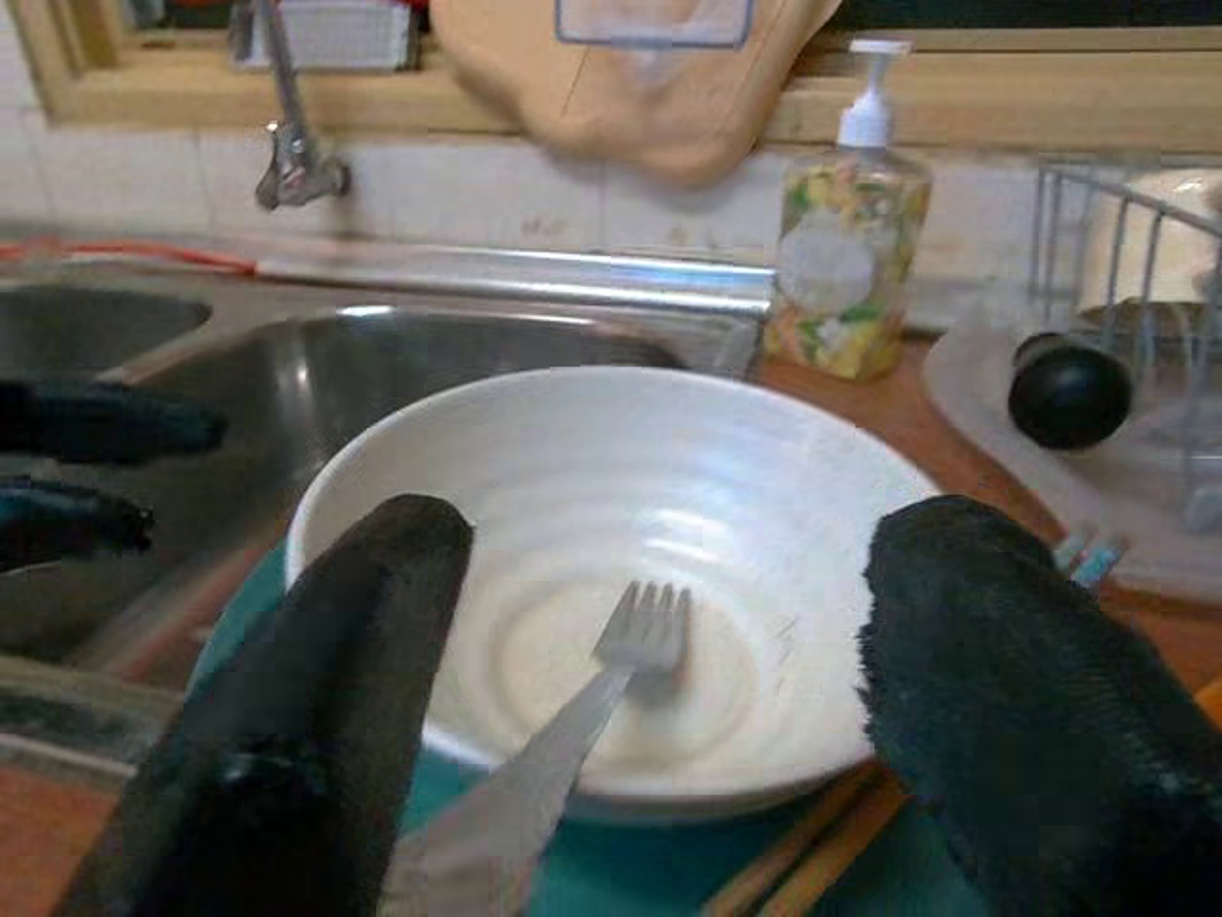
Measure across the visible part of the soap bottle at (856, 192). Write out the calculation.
True span ≈ 17.9 cm
Endpoints: (830, 372), (878, 41)
Apparent span = √((878 − 830)² + (372 − 41)²) = 334 px
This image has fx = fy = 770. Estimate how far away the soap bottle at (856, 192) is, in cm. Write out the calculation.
Distance = focal length × true span ÷ apparent span = 770 × 17.9 ÷ 334 = 41.3 cm
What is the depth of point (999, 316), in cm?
48.3
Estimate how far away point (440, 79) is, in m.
0.621
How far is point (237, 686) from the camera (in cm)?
6.1
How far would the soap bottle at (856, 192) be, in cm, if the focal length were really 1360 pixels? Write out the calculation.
Distance = focal length × true span ÷ apparent span = 1360 × 17.9 ÷ 334 = 72.9 cm
